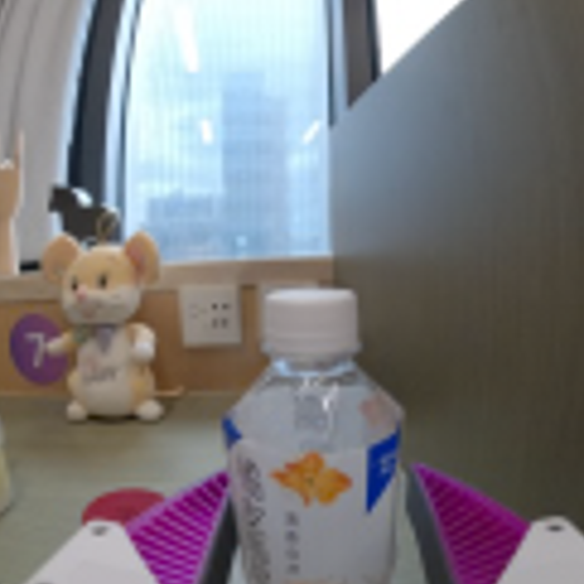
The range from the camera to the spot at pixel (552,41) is 14 centimetres.
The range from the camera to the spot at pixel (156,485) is 38 centimetres.
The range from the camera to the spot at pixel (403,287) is 38 centimetres.
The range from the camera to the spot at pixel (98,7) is 100 centimetres.
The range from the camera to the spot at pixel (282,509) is 12 centimetres.
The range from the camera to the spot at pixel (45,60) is 85 centimetres.
